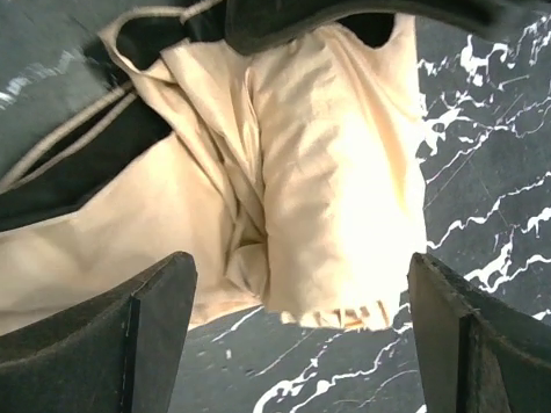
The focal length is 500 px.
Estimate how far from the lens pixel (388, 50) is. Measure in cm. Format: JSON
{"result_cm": 18.5}
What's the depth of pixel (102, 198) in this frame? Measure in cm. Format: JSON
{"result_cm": 18.0}
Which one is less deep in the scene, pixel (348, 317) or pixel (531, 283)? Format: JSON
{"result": "pixel (348, 317)"}
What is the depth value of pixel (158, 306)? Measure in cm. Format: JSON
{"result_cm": 12.0}
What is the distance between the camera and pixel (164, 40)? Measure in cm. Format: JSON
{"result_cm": 19.3}
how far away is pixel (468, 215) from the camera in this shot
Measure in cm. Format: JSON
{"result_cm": 29.1}
